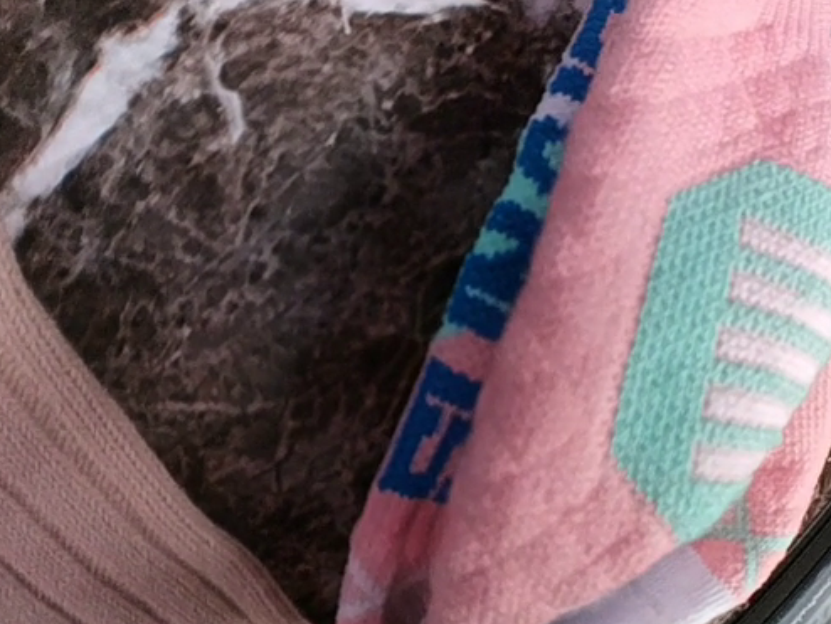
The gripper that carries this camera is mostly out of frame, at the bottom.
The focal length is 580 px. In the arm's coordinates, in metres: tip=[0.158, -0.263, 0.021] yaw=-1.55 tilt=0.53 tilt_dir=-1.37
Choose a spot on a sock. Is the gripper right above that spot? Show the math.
Sock: at (106, 599)
Where the gripper would land: (465, 585)
Offset right in the image ≈ -0.061 m
Offset up in the image ≈ 0.021 m (measured in the arm's xy plane; from this camera angle, the point appears below the landing spot)
Image right, in the arm's axes = (cos(yaw), sin(yaw)) = (cos(-1.55), sin(-1.55)) = (0.021, -1.000)
Image up, in the arm's axes = (-sin(yaw), cos(yaw)) = (1.000, 0.021)
Move = offset right × image right + offset up × image up = -0.061 × (0.021, -1.000) + 0.021 × (1.000, 0.021) = (0.020, 0.061) m
Goal = tip + move = (0.158, -0.263) + (0.020, 0.061) = (0.178, -0.202) m
Length of the move = √(0.020² + 0.061²) = 0.064 m
Lined up (within 0.02 m)? 0.064 ≥ 0.02, so no
